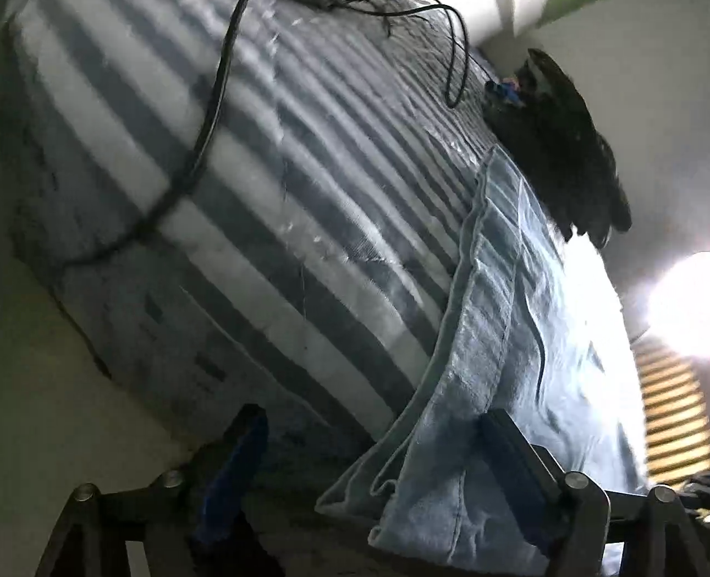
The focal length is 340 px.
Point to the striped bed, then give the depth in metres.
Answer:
[263, 163], 0.097 metres

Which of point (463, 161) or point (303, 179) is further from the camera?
point (463, 161)

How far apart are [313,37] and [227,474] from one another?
209 mm

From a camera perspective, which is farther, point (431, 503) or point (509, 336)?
point (509, 336)

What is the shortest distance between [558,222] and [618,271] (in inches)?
54.48

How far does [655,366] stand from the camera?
1065mm

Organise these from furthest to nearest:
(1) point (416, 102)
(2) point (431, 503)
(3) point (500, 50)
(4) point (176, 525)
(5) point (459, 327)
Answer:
(3) point (500, 50) > (1) point (416, 102) > (5) point (459, 327) > (2) point (431, 503) > (4) point (176, 525)

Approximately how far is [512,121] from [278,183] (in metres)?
0.373

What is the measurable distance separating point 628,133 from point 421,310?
6.728 feet

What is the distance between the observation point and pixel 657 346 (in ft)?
3.796

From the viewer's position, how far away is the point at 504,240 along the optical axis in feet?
0.556

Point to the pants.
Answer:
(511, 328)

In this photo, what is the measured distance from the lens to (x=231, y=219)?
8.3 centimetres

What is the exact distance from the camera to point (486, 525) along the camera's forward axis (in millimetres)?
87

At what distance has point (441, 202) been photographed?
168mm

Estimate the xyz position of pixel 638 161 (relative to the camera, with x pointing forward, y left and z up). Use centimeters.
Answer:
(128.1, -154.2, 74.4)

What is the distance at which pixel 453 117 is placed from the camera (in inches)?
10.19

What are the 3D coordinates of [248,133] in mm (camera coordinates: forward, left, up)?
(97, 34, 50)

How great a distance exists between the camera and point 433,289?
0.130 meters
